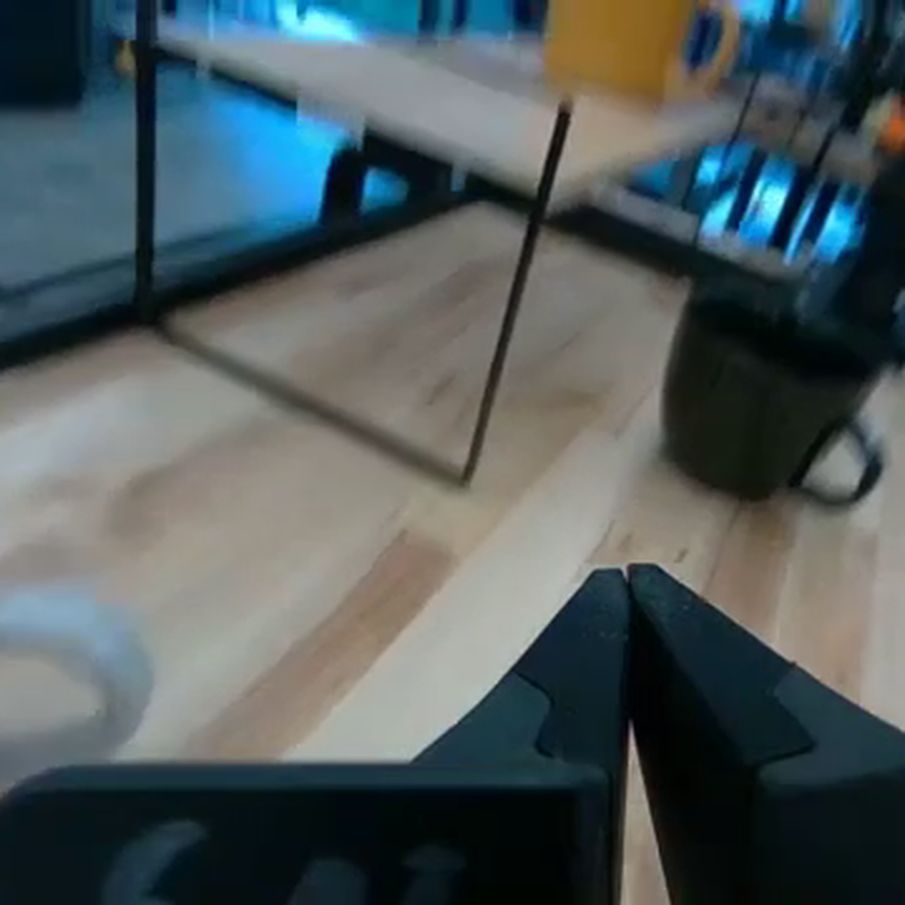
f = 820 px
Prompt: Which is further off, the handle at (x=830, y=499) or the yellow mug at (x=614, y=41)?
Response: the yellow mug

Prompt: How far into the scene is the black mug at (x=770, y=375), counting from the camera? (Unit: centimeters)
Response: 39 cm

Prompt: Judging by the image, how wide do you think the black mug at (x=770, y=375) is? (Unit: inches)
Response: 4 in

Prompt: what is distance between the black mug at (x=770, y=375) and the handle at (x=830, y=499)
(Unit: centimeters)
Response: 10 cm

